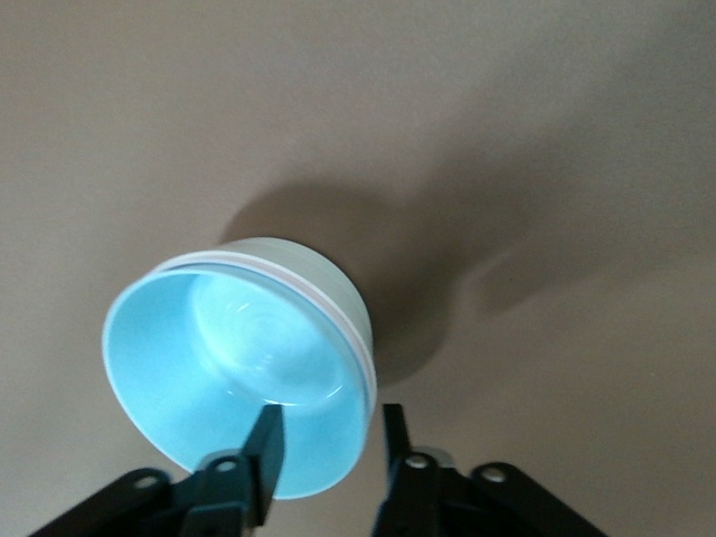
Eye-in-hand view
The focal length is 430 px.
Determine the distance from the blue bowl at (224, 357) to point (46, 328).
Answer: About 135 mm
Determine the distance from point (77, 397) to point (35, 424).
Answer: About 55 mm
Determine the distance from point (647, 243) to point (604, 261).
Answer: About 16 mm
Determine the distance from point (471, 272) to point (659, 157).
Answer: About 78 mm
